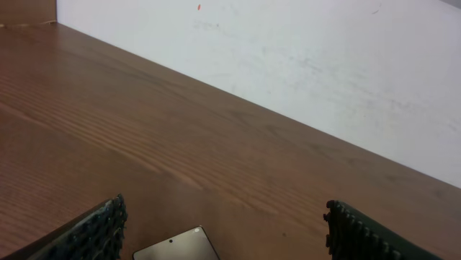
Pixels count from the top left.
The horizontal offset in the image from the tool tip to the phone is 4 centimeters to the left.
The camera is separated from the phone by 24 centimeters.
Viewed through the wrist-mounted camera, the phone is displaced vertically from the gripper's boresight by 14 centimeters down.
